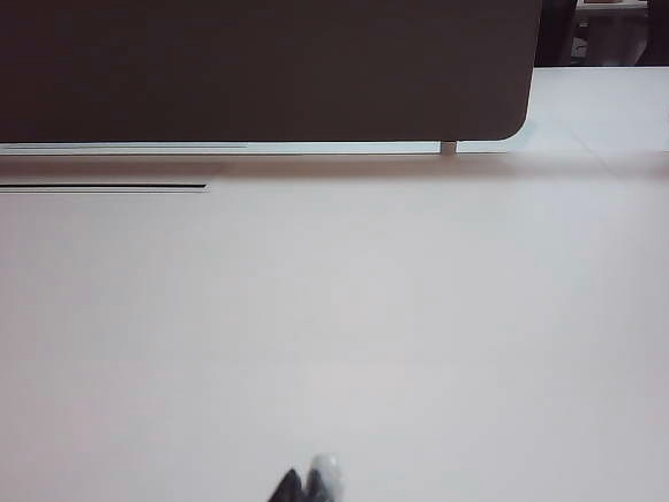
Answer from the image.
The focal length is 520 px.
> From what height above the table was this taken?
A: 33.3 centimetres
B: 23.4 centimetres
B
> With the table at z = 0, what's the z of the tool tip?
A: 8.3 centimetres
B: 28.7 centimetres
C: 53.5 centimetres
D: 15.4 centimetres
D
